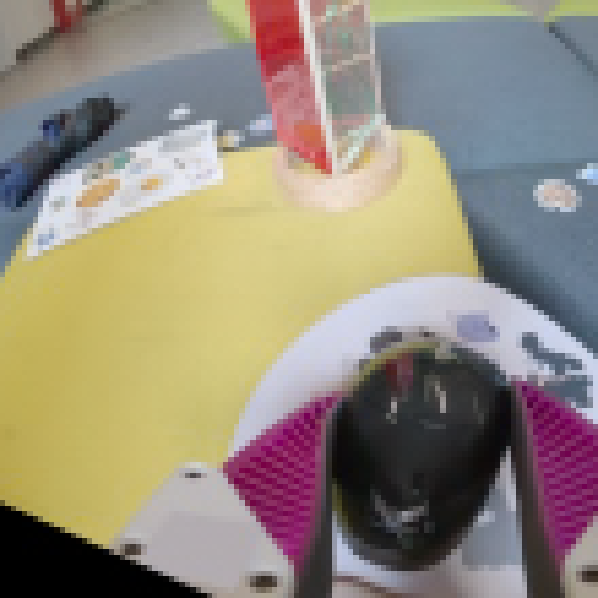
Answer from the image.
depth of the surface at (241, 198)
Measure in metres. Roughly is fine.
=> The camera is 0.37 metres from the surface at (241, 198).
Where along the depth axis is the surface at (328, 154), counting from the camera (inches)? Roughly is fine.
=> That's 12 inches.
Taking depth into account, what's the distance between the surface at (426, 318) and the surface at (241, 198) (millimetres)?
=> About 189 millimetres, straight-line.
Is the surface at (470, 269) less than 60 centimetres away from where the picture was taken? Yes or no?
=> Yes.
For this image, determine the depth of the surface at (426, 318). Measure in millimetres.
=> Estimated at 252 millimetres.
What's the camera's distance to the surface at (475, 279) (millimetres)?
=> Maybe 268 millimetres.
